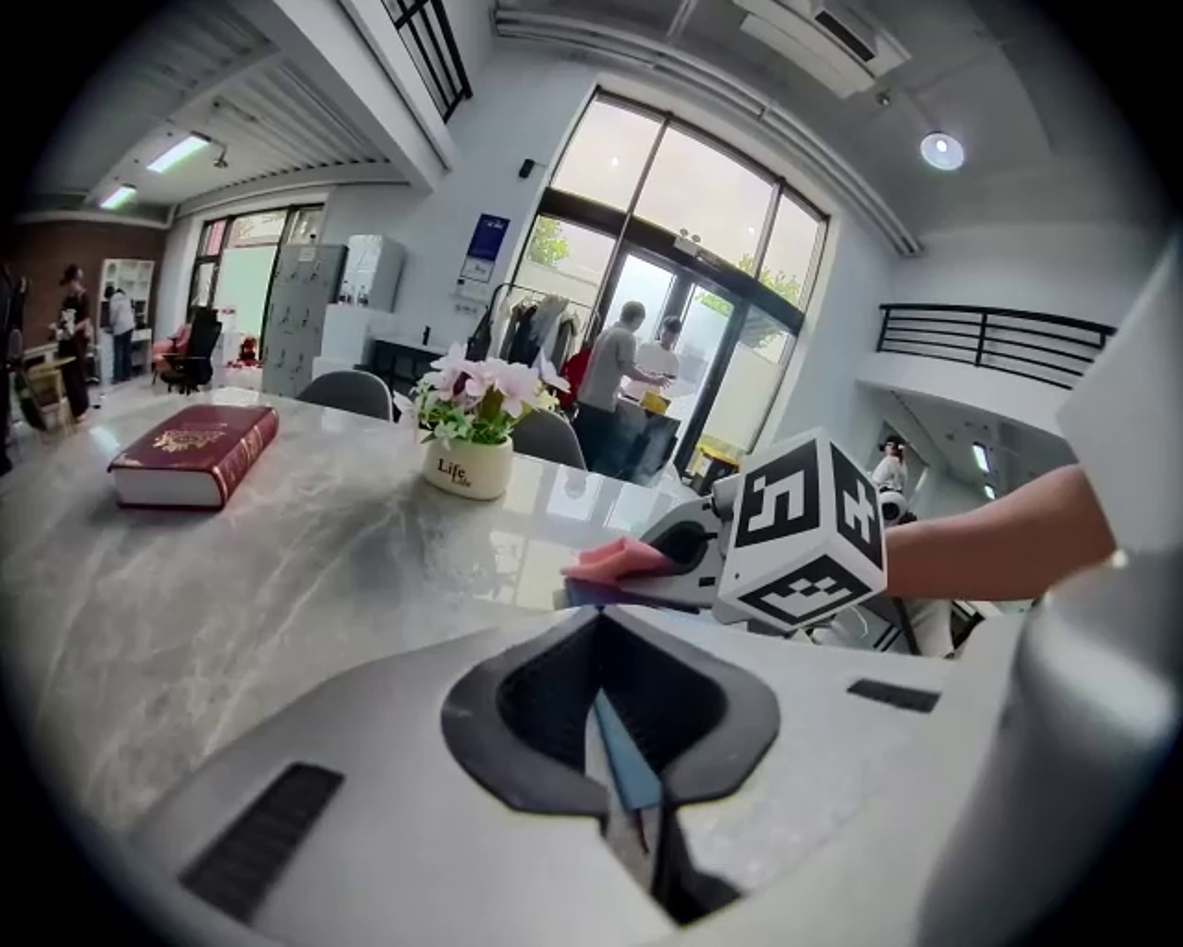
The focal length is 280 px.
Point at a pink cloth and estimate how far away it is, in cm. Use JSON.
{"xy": [625, 557], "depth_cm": 21.1}
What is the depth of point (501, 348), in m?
2.340
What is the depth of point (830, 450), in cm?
11.2
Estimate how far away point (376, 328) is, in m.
2.082
